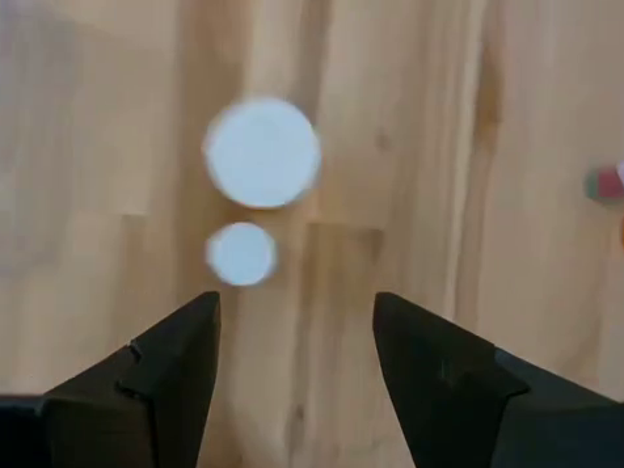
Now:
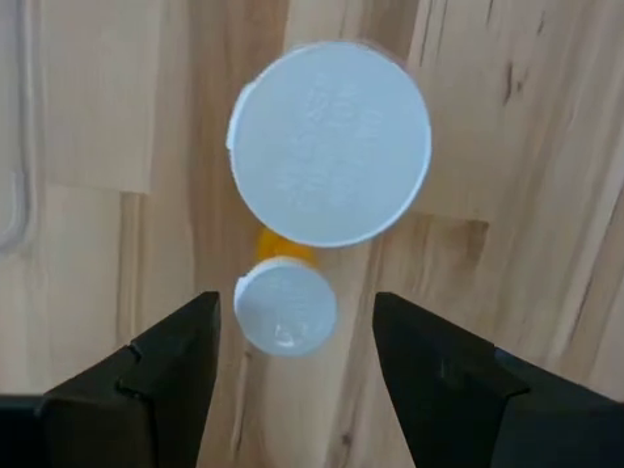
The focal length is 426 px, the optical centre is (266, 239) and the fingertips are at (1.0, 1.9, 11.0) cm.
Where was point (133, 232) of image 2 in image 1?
[131, 245]
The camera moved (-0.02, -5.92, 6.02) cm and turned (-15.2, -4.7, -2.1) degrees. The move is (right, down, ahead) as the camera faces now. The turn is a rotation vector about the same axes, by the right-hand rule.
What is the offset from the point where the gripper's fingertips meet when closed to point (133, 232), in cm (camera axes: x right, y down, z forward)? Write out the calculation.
In image 1: (131, 245)
Lens distortion: small
Corrected for the turn = (131, 245) rotated by (15.2, 4.7, 2.1) degrees = (167, 126)
Parallax in y = 126 - 232 = -106 px
Pixels from centre = 126 - 239 = -113 px
Depth = (focal length · move down - pixels from centre · move ahead) / parallax = (426 · (-5.92) - (-113) · 6.02) / (-106) = (-2521.92 - (-680.26)) / (-106) = -1841.66 / (-106) = 17.4 cm
Right of the camera = (x - centre x) · depth / focal length = (133 - 266) · 17.4 / 426 = -5.4 cm
Down from the camera = (y - centre y) · depth / focal length = (232 - 239) · 17.4 / 426 = -0.3 cm
Offset = (right, down, depth) - fingertips = (-5.4, -0.3, 17.4) - (1.0, 1.9, 11.0) = (-6.4, -2.2, 6.4) cm
Would the fingertips close on that exact spot? no
